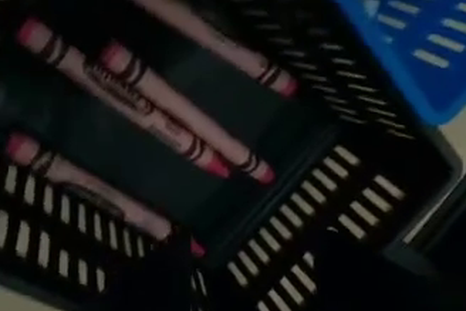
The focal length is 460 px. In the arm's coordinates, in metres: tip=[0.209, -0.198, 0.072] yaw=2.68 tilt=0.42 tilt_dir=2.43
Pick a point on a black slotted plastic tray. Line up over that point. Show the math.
Black slotted plastic tray: pixel (183, 165)
Going straight down, the gripper lands at: (167, 143)
Error right in the picture ≈ 0.007 m
Error up in the picture ≈ -0.012 m
Picture right, in the arm's axes = (cos(yaw), sin(yaw)) = (cos(2.68), sin(2.68)) = (-0.895, 0.445)
Picture up, in the arm's axes = (-sin(yaw), cos(yaw)) = (-0.445, -0.895)
Move = error right × picture right + error up × picture up = 0.007 × (-0.895, 0.445) + (-0.012) × (-0.445, -0.895) = (-0.001, 0.014) m
New position = tip + move = (0.209, -0.198) + (-0.001, 0.014) = (0.208, -0.184) m
Distance to move = √((-0.001)² + 0.014²) = 0.014 m
Already lined up (within 0.02 m)? 0.014 < 0.02, so yes
